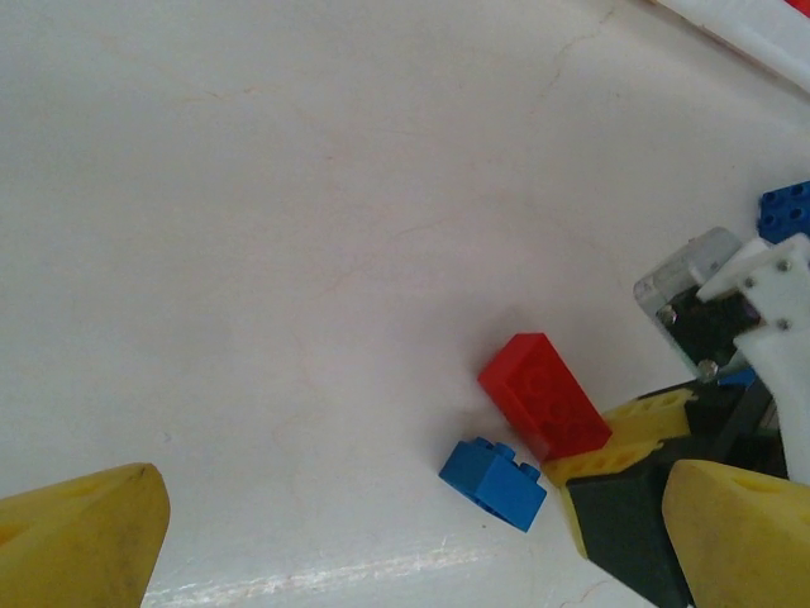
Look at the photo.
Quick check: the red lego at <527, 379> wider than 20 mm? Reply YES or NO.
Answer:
YES
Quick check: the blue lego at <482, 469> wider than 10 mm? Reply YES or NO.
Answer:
YES
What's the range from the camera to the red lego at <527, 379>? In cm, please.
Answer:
21.9 cm from the camera.
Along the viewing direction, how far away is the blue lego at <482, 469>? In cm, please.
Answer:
Somewhere near 20.2 cm.
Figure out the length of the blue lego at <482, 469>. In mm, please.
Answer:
Looks like 42 mm.
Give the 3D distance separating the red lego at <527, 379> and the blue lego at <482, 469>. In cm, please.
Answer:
Just about 4.4 cm.
